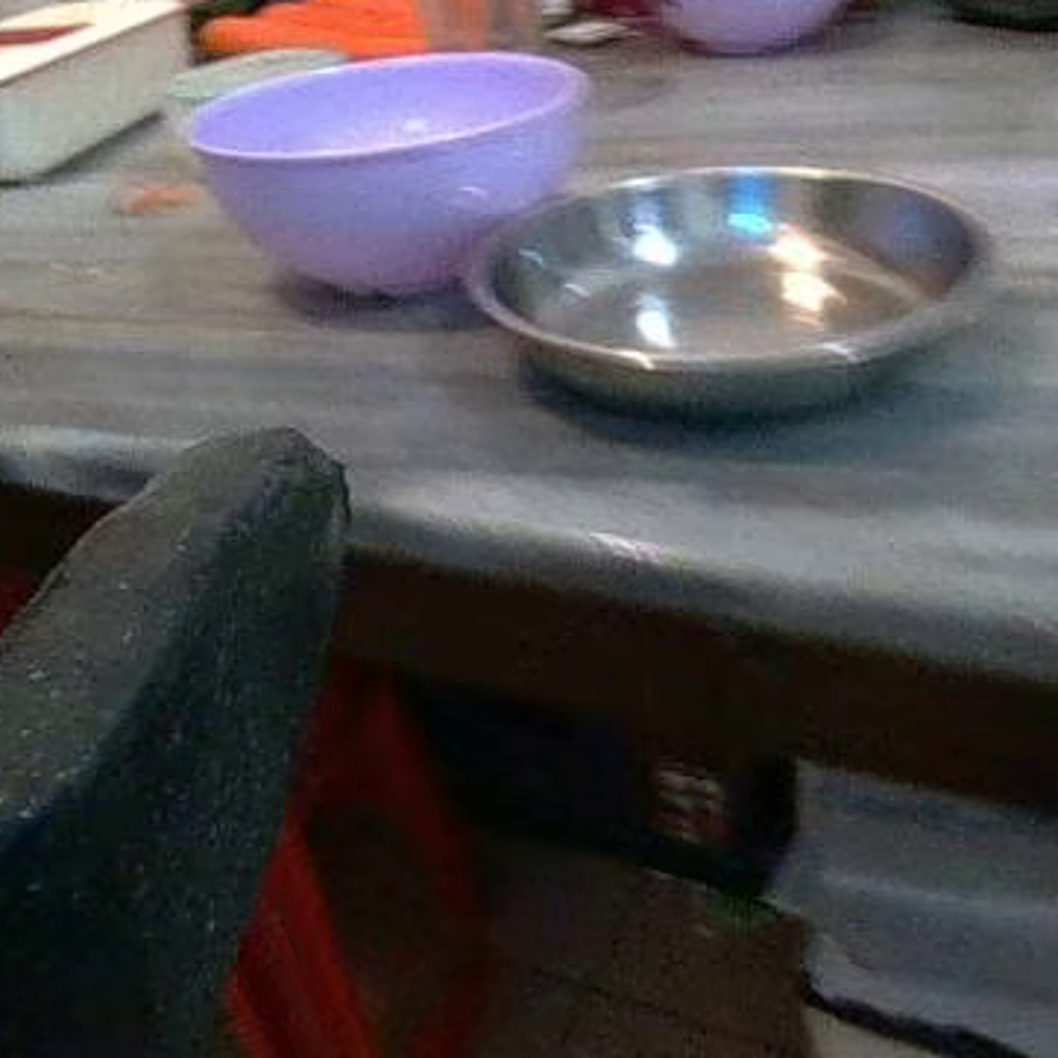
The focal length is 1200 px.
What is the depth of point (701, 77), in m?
0.679
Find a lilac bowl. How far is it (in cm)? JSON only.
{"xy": [379, 168], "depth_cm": 35.8}
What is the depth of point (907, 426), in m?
0.308
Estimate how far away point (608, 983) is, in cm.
96.3
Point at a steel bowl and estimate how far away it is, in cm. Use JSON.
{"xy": [734, 285], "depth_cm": 38.5}
